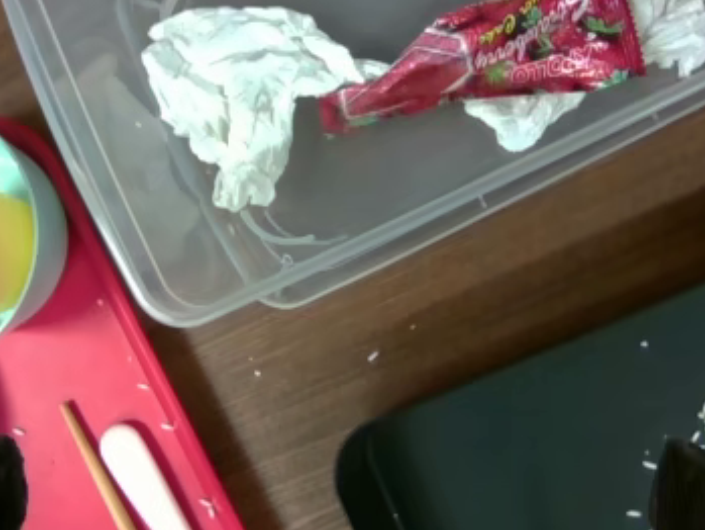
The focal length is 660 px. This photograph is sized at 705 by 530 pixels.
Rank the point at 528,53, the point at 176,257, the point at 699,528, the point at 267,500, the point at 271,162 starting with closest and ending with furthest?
the point at 699,528 < the point at 176,257 < the point at 528,53 < the point at 271,162 < the point at 267,500

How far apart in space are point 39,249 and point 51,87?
0.316ft

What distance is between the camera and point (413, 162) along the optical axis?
1.005 ft

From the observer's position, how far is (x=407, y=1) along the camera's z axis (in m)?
0.305

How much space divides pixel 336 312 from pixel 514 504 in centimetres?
11.9

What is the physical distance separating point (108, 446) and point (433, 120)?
0.733 feet

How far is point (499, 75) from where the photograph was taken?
27.5cm

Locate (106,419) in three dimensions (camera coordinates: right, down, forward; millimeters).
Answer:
(-124, 78, 331)

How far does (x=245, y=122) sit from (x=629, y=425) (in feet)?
0.715

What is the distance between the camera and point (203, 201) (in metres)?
0.308

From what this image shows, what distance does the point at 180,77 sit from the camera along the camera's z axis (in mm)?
290

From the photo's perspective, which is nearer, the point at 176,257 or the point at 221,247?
the point at 176,257

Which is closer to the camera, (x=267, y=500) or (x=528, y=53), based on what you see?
(x=528, y=53)

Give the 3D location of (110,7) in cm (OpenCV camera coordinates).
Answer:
(-11.7, -12.4, 30.5)

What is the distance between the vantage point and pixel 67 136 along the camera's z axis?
8.87 inches

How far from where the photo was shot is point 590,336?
299 mm

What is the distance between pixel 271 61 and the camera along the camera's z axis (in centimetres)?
29.0

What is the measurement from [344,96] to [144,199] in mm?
99

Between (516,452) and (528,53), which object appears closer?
(528,53)

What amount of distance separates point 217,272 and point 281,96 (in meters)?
0.083

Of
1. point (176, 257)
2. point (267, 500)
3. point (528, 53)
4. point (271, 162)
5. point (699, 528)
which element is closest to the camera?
point (699, 528)

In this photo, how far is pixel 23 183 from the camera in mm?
304

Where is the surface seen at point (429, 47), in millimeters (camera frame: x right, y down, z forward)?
(32, -92, 275)
